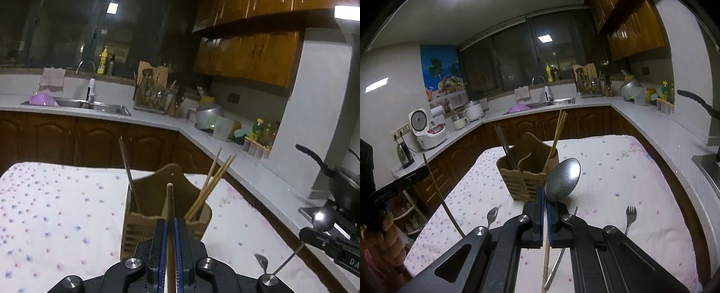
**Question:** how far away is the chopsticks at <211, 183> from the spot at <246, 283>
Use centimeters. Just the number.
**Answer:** 30.9

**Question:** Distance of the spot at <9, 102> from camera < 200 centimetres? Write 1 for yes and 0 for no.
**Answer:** 1

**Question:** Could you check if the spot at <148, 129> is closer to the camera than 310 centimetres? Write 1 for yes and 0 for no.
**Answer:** 1

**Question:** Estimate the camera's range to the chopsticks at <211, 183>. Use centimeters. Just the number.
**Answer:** 37.2

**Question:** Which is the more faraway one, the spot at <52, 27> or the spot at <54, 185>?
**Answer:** spot at <52, 27>

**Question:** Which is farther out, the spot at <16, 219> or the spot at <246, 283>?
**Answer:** spot at <16, 219>

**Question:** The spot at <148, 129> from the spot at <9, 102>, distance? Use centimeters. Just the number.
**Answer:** 108.9

